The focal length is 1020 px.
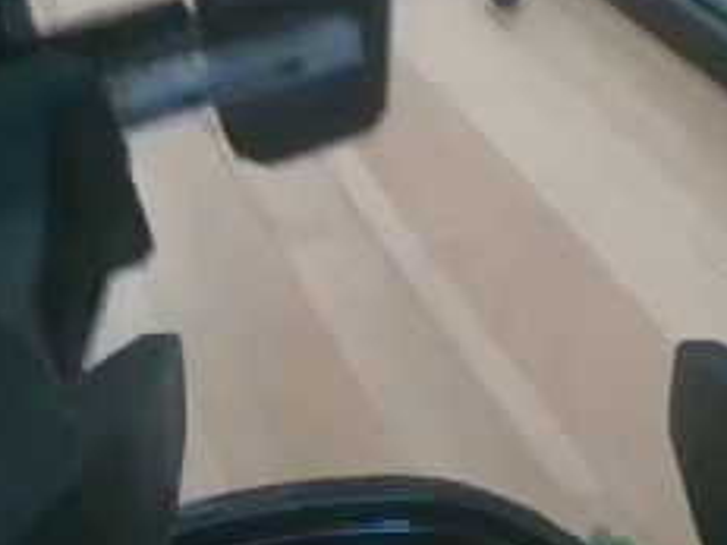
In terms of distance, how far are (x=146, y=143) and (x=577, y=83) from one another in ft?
0.581

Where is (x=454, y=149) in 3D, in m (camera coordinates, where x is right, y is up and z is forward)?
(0.034, 0.047, 0.393)

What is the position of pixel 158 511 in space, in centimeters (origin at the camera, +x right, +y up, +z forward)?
(-2.0, -2.4, 10.2)

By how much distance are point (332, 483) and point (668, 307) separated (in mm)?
147

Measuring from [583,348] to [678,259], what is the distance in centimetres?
5.2

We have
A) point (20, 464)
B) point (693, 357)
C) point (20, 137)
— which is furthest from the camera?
point (20, 137)

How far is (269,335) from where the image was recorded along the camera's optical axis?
1.082ft

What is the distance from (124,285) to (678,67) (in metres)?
0.241

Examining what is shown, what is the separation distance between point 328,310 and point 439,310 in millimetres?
36

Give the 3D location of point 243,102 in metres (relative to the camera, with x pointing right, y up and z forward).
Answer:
(-0.023, 0.033, 0.197)

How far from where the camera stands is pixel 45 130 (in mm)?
156

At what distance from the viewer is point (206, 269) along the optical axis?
1.161 feet

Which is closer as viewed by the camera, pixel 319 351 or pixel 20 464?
pixel 20 464

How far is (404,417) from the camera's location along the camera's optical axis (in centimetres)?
30.3

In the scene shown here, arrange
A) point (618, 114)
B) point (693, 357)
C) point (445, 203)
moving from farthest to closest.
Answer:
point (618, 114) > point (445, 203) > point (693, 357)

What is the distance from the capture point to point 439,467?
0.291 meters

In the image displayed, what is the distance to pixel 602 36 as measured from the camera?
17.47 inches

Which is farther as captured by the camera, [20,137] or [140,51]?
[140,51]

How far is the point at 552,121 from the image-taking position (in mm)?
403

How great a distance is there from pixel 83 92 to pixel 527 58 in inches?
12.02

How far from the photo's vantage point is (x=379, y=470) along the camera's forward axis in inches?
11.45

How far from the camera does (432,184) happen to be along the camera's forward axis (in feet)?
1.246

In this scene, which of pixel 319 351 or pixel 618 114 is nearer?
pixel 319 351
